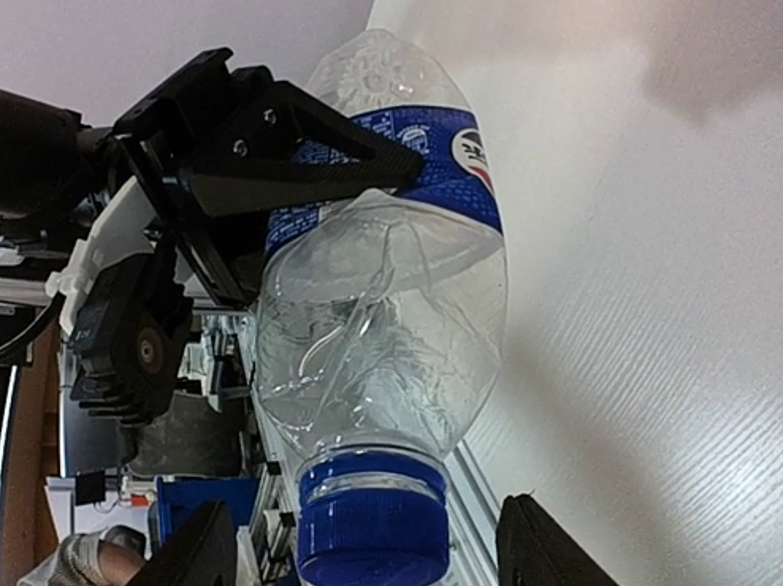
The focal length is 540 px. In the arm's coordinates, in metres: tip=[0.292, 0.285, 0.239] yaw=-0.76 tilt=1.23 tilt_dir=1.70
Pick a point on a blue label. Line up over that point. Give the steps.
Blue label: at (446, 170)
Going straight down, the gripper lands at: (365, 528)
Offset right in the picture ≈ -0.046 m, ignoring height (the point only appears right of the landing spot because of the viewpoint)
Offset up in the picture ≈ 0.093 m
Picture right, in the arm's axes = (cos(yaw), sin(yaw)) = (cos(-0.76), sin(-0.76)) = (0.725, -0.689)
Picture up, in the arm's axes = (-sin(yaw), cos(yaw)) = (0.689, 0.725)
Move = offset right * picture right + offset up * picture up = -0.046 * (0.725, -0.689) + 0.093 * (0.689, 0.725) = (0.031, 0.099) m
Target = tip + move = (0.292, 0.285) + (0.031, 0.099) = (0.323, 0.384) m
Length of the move = sqrt(0.031^2 + 0.099^2) = 0.104 m
Lined up before moving (within 0.02 m)? 0.104 >= 0.02, so no
